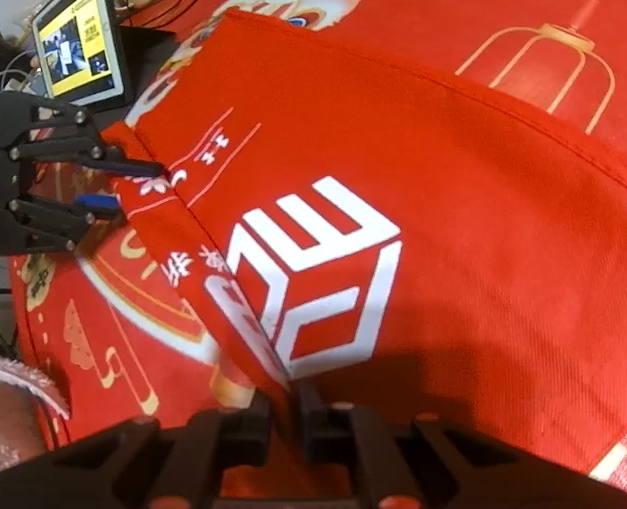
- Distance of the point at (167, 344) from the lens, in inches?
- 8.0 in or so.
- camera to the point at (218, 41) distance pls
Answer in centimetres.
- About 32.3 cm.
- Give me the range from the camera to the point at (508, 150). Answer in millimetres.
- That's 157 mm.
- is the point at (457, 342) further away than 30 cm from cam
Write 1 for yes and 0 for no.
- 0
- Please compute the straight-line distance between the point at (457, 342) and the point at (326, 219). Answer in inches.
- Just about 3.3 in.
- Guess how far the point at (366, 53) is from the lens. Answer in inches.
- 8.8 in, roughly.
